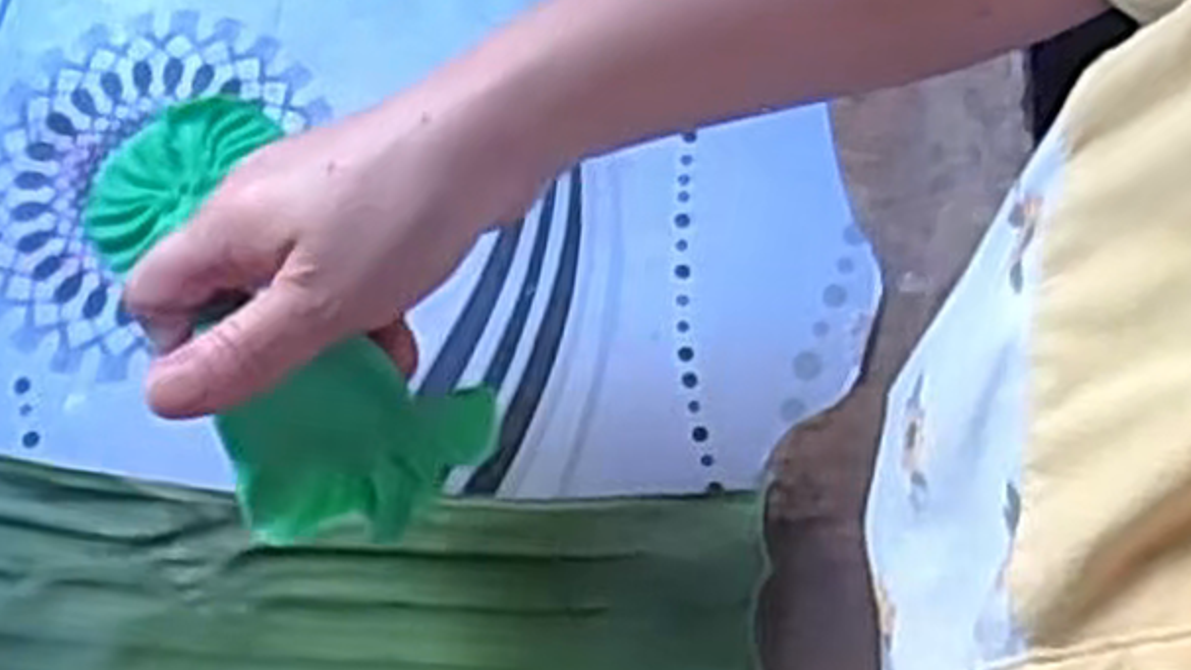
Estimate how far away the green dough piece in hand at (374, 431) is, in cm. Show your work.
Edges: (216, 427), (496, 427)
True size ≈ 8.1 cm
Size in the image = 496 − 216 = 280 px
Focal length ≈ 1560 px
Depth = focal length × true size / size in the image = 1560 × 8.1 / 280 = 45.1 cm
